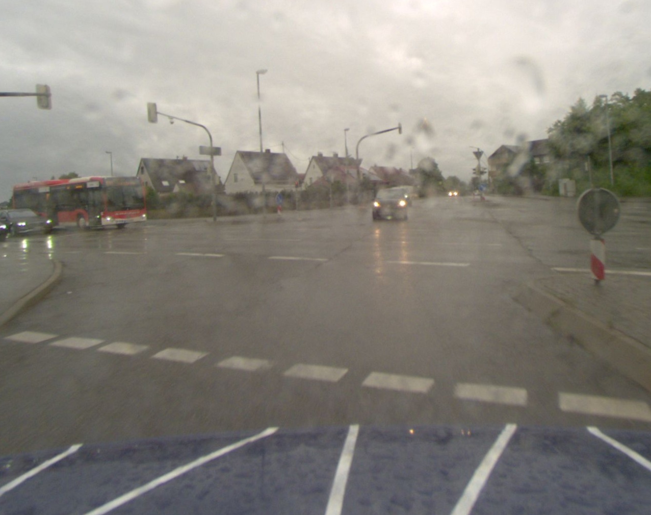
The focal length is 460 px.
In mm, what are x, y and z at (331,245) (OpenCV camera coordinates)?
(229, -379, 13510)

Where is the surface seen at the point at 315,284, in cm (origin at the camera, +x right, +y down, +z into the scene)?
(-14, 43, 817)

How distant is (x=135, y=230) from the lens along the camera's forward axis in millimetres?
25487

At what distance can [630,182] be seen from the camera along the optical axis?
33114 mm

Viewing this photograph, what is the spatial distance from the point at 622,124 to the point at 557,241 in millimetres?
31172

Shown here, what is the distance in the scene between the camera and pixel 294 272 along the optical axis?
31.0ft

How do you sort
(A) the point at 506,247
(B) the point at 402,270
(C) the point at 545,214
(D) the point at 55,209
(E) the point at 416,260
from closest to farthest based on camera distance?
(B) the point at 402,270 < (E) the point at 416,260 < (A) the point at 506,247 < (C) the point at 545,214 < (D) the point at 55,209

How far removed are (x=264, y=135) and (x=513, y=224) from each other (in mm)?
13864

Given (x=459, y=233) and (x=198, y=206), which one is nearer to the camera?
(x=459, y=233)

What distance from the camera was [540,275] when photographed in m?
7.96

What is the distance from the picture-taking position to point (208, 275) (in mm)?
9634

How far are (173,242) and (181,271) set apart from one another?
706 centimetres

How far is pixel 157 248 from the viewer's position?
50.3ft

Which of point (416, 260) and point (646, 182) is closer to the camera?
point (416, 260)

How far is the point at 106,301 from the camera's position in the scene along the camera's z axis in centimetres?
787

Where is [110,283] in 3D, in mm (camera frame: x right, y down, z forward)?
(-4071, 438, 9326)

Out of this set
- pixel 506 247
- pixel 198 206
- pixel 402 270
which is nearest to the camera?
pixel 402 270

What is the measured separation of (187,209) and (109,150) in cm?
1563

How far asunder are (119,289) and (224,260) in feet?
10.7

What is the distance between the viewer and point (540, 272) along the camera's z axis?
26.7ft

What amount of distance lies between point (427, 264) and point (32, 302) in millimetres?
6867

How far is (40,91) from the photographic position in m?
19.3

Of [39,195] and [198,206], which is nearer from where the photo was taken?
[39,195]
